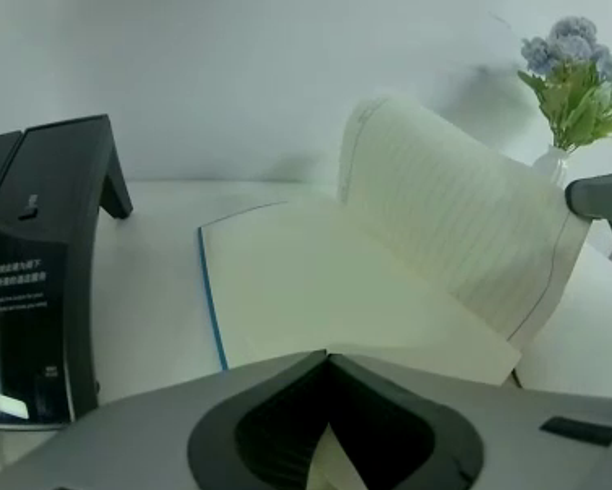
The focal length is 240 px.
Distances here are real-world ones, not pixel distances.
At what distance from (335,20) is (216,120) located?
176 millimetres

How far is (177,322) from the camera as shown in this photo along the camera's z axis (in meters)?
0.143

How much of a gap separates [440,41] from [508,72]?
0.451ft

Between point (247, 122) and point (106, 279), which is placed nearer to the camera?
point (106, 279)

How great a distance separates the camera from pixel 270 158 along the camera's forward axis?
29.5 centimetres

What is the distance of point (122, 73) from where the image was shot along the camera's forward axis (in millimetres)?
204

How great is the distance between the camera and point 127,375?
0.110m

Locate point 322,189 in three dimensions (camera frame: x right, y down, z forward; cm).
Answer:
(2.1, -7.3, 31.3)

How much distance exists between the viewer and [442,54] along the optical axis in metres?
0.232

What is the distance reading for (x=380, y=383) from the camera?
80 mm

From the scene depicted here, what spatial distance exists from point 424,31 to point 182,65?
28.7cm

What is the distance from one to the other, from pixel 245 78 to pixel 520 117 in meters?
0.431

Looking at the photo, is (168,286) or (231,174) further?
(231,174)

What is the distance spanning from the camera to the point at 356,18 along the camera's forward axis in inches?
8.05

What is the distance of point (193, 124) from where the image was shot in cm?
25.6

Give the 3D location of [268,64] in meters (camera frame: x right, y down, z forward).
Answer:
(-0.045, -0.197, 0.228)

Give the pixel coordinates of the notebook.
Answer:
(338, 286)

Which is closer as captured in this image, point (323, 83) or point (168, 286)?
point (168, 286)
